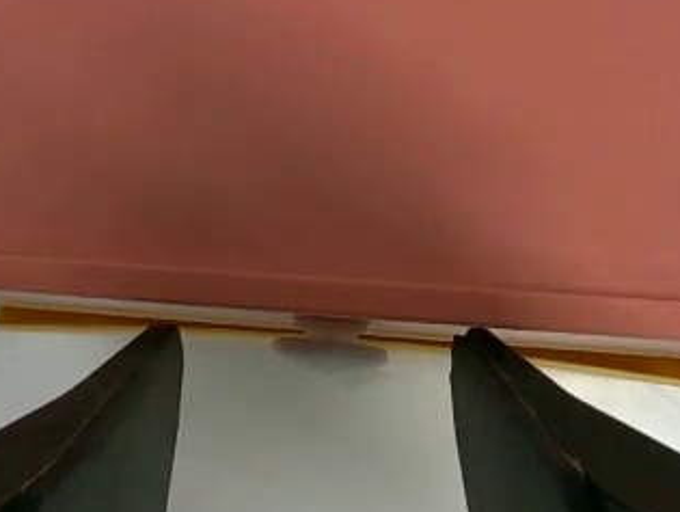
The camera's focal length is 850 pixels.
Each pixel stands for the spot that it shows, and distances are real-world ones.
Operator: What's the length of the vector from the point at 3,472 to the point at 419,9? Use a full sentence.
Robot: The point at 3,472 and the point at 419,9 sit about 0.088 m from each other.
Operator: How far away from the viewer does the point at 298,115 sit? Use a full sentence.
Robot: The distance from the camera to the point at 298,115 is 0.131 m.
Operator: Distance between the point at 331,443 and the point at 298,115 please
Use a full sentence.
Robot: The point at 331,443 and the point at 298,115 sit about 0.159 m from each other.
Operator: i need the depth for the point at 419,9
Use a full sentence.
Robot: Seen from the camera, the point at 419,9 lies at a depth of 0.130 m.
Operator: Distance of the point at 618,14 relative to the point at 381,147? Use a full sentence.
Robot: Measured in 3D, the distance from the point at 381,147 to the point at 618,14 is 0.041 m.
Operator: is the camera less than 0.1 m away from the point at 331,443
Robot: no
